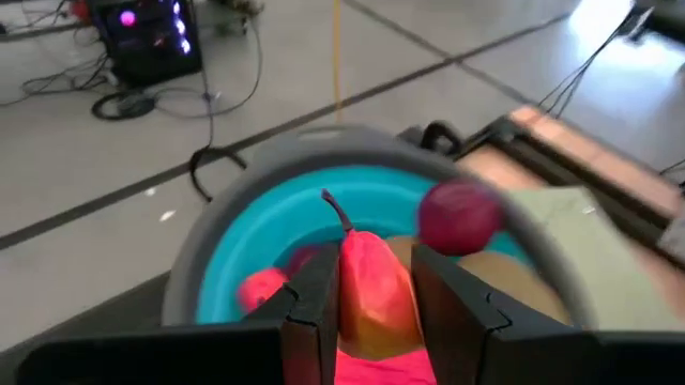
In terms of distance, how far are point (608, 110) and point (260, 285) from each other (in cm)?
287.5

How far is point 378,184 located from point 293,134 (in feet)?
0.221

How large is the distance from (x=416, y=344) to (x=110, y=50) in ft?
7.971

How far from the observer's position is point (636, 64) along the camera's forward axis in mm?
2781

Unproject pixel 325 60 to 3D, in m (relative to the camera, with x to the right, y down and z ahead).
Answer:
(-0.139, -0.974, 2.484)

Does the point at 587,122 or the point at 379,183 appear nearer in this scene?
the point at 379,183

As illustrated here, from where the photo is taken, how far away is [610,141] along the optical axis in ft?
6.864

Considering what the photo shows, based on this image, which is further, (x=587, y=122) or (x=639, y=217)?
(x=587, y=122)

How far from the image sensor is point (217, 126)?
6.299ft

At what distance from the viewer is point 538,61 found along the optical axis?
2.694 metres

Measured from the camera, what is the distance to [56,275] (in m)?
1.296

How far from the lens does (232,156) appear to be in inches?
59.33

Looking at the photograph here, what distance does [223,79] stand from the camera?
7.321 feet

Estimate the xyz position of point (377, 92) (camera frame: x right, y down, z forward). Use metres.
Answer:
(0.209, -0.672, 2.250)

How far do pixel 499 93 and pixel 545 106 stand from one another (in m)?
0.306

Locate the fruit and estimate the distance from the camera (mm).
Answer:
(368, 289), 93 mm

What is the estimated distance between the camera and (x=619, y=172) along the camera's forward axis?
58.8cm

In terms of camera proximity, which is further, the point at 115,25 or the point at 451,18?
the point at 451,18
